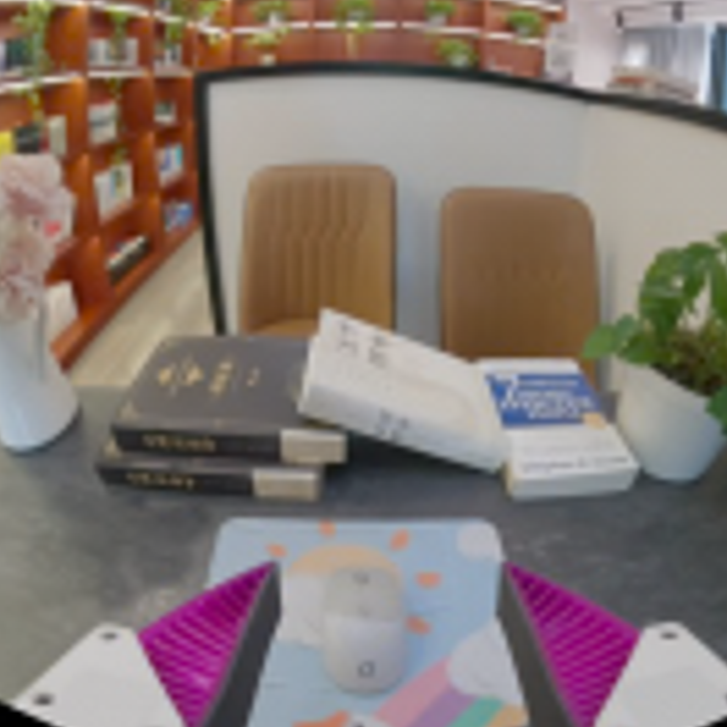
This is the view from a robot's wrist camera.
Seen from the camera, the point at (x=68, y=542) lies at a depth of 37.7 cm.
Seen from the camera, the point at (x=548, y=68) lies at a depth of 117.9 cm.
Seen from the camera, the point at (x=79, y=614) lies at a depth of 31.4 cm.
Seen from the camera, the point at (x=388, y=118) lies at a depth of 122.9 cm.
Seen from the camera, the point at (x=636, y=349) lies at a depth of 39.8 cm.
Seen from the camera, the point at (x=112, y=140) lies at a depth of 231.4 cm.
